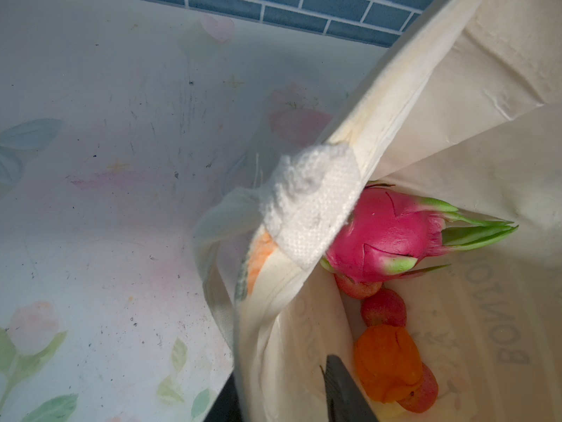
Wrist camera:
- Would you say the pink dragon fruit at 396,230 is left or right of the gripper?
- Right.
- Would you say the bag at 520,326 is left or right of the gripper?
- Right.
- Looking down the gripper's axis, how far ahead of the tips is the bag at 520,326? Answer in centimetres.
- Approximately 9.5 cm.
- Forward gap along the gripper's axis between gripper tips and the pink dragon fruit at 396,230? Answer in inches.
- Approximately 3.7 in.
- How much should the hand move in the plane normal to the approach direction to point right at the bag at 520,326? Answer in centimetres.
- 21.0 cm right, then 8.9 cm down.
